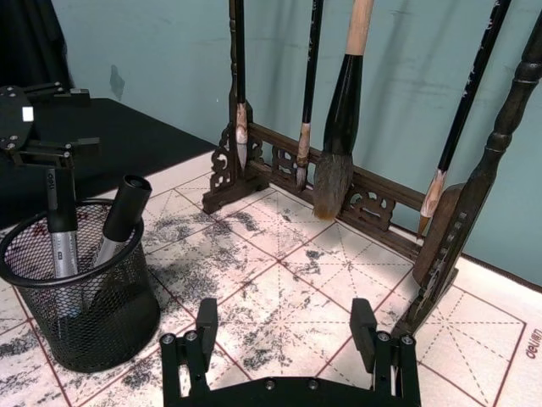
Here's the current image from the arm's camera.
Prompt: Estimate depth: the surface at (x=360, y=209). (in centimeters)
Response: 30cm.

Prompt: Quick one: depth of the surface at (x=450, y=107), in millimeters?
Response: 327mm.

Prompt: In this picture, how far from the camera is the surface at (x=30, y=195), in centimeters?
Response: 43cm.

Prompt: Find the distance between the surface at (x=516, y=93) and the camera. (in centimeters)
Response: 18cm.

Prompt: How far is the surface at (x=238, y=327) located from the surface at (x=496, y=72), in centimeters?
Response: 32cm.

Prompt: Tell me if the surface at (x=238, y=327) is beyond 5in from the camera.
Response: Yes.

